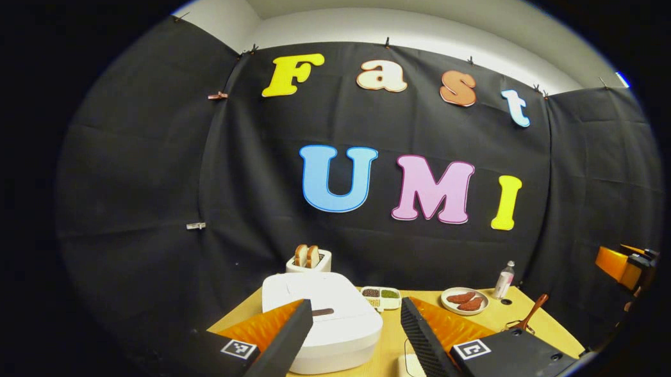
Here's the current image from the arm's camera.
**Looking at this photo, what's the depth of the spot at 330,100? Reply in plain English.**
Estimated at 87.8 centimeters.

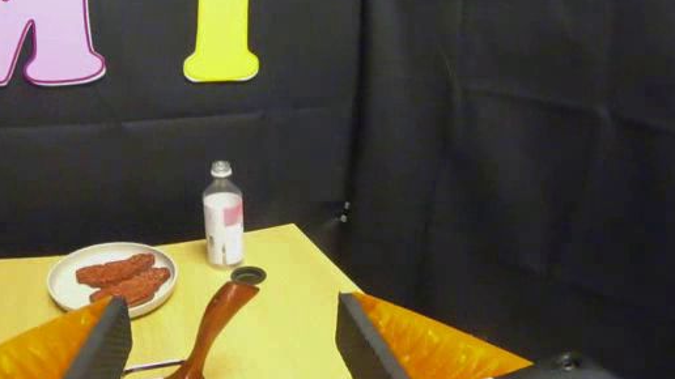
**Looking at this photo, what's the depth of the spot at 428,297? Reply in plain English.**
Estimated at 97.4 centimeters.

